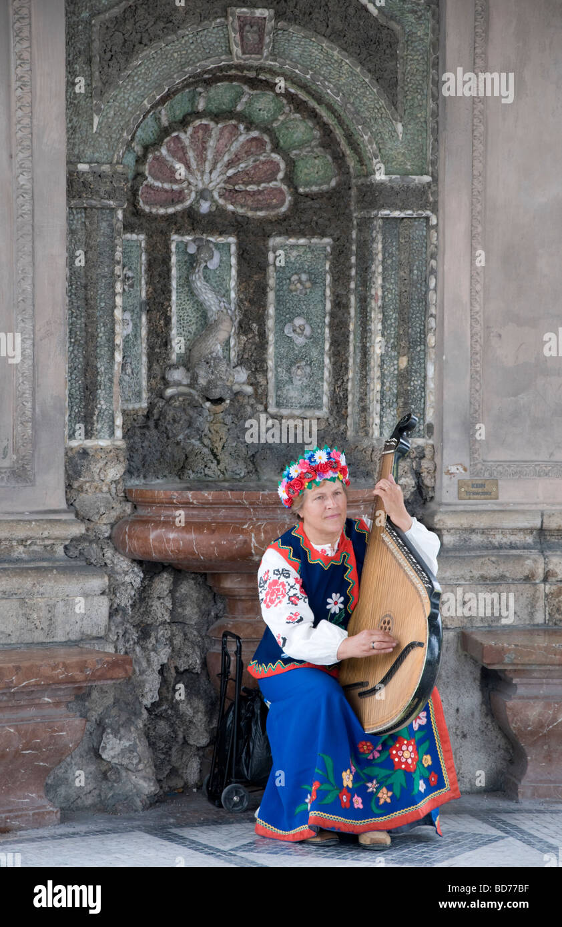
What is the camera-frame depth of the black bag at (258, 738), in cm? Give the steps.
Opposite edges: (257, 689), (256, 786)
Actual size across the view ≈ 37.1 cm
Size in pixels = sqrt((257 - 256)^2 + (786 - 689)^2) = 97 px
Focal length ≈ 1210 px
Depth = focal length * actual size / size in pixels = 1210 * 37.1 / 97 = 462.8 cm
